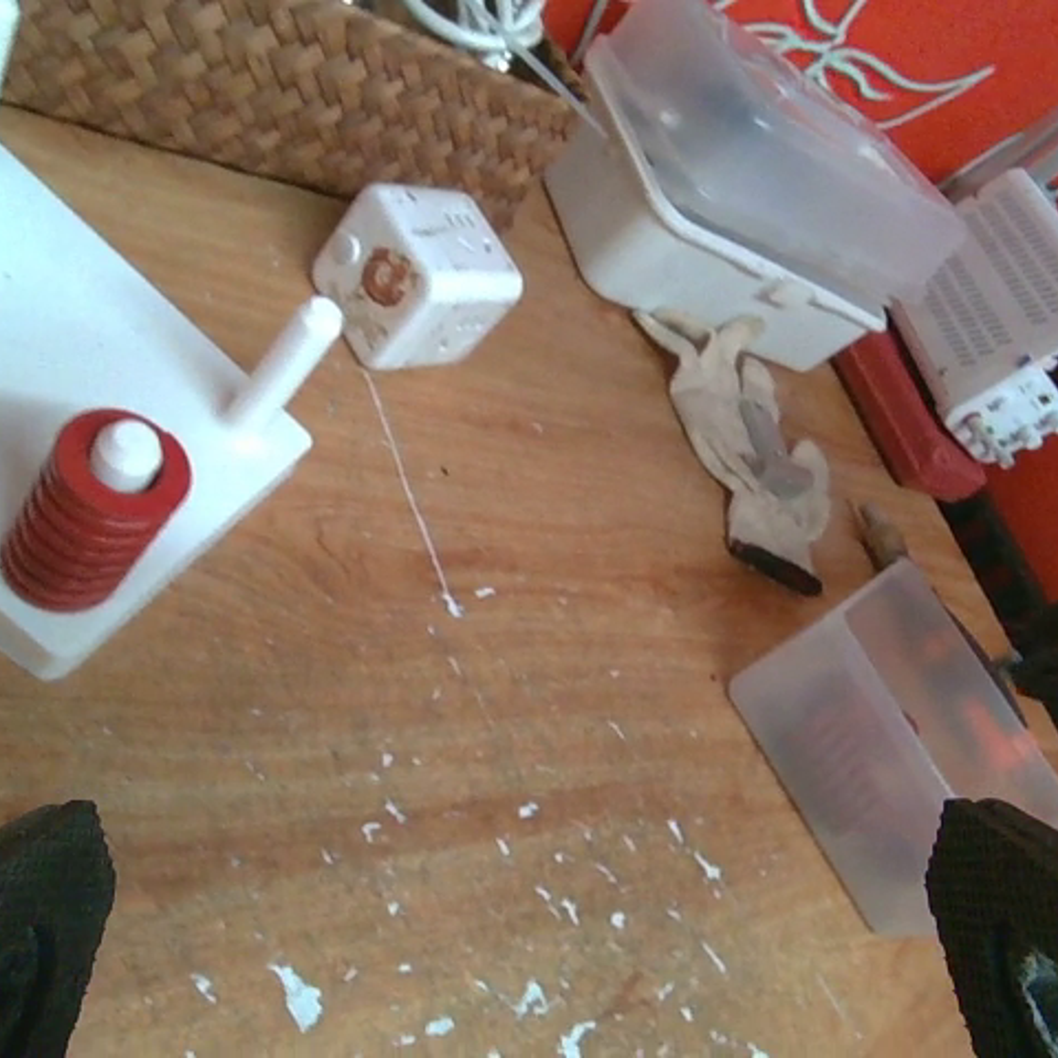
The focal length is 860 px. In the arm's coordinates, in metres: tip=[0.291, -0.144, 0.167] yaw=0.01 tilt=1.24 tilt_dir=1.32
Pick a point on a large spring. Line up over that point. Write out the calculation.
Large spring: at (115, 474)
Going straight down, the gripper lands at: (103, 1047)
Offset right in the image ≈ -0.048 m
Offset up in the image ≈ 0.094 m
Image right, in the arm's axes = (cos(yaw), sin(yaw)) = (cos(0.01), sin(0.01)) = (1.000, 0.010)
Image up, in the arm's axes = (-sin(yaw), cos(yaw)) = (-0.010, 1.000)
Move = offset right * image right + offset up * image up = -0.048 * (1.000, 0.010) + 0.094 * (-0.010, 1.000) = (-0.049, 0.094) m
Goal = tip + move = (0.291, -0.144) + (-0.049, 0.094) = (0.242, -0.050) m
Length of the move = sqrt((-0.049)^2 + 0.094^2) = 0.106 m
Already lined up (within 0.02 m)? 0.106 >= 0.02, so no
